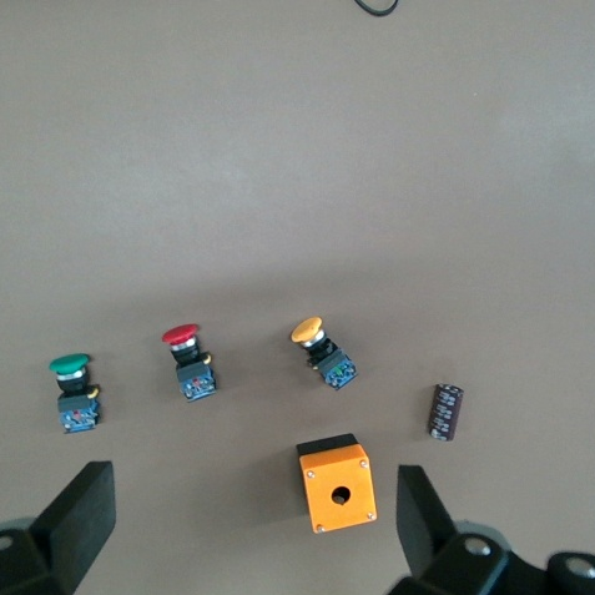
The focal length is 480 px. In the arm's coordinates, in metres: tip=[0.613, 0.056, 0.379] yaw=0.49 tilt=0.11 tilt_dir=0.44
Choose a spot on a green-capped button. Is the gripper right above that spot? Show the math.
Green-capped button: at (66, 364)
Spot straight below the gripper: (241, 313)
Offset right in the picture ≈ -0.185 m
Offset up in the picture ≈ -0.045 m
Picture right, in the arm's axes = (cos(yaw), sin(yaw)) = (cos(0.49), sin(0.49)) = (0.882, 0.471)
Picture up, in the arm's axes = (-sin(yaw), cos(yaw)) = (-0.471, 0.882)
Move = offset right × picture right + offset up × picture up = -0.185 × (0.882, 0.471) + (-0.045) × (-0.471, 0.882) = (-0.142, -0.127) m
Target = tip + move = (0.613, 0.056) + (-0.142, -0.127) = (0.471, -0.071) m
Distance to move = √((-0.142)² + (-0.127)²) = 0.191 m
Lined up (within 0.02 m)? 0.191 ≥ 0.02, so no
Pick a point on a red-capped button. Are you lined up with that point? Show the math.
Red-capped button: at (182, 333)
Spot straight below the gripper: (241, 313)
Offset right in the picture ≈ -0.064 m
Offset up in the picture ≈ -0.016 m
Picture right, in the arm's axes = (cos(yaw), sin(yaw)) = (cos(0.49), sin(0.49)) = (0.882, 0.471)
Picture up, in the arm's axes = (-sin(yaw), cos(yaw)) = (-0.471, 0.882)
Move = offset right × picture right + offset up × picture up = -0.064 × (0.882, 0.471) + (-0.016) × (-0.471, 0.882) = (-0.049, -0.044) m
Target = tip + move = (0.613, 0.056) + (-0.049, -0.044) = (0.564, 0.012) m
Distance to move = √((-0.049)² + (-0.044)²) = 0.066 m
Lined up (within 0.02 m)? 0.066 ≥ 0.02, so no
